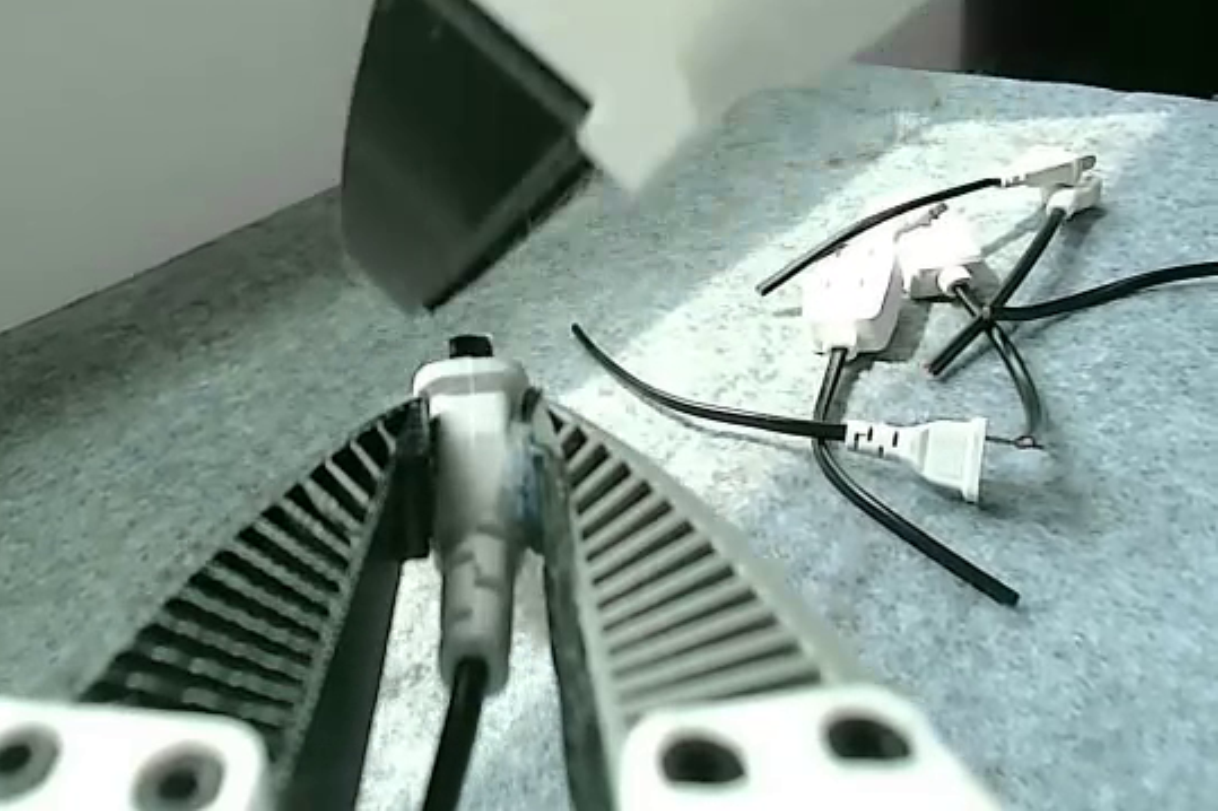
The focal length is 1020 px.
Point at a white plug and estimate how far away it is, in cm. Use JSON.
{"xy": [853, 290], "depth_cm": 36.7}
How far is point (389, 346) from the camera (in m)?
0.412
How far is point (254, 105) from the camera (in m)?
0.533
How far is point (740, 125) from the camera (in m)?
0.577
